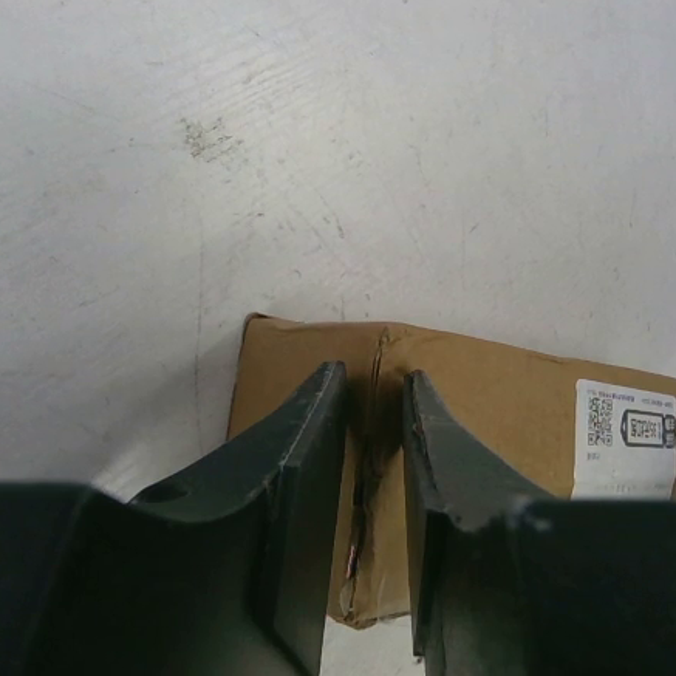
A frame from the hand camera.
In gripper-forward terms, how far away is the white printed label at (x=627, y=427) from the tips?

1.1 inches

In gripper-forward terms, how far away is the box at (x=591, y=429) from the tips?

0.8 inches

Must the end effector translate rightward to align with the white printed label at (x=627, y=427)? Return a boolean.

true

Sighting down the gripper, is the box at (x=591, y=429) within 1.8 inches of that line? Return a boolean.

false

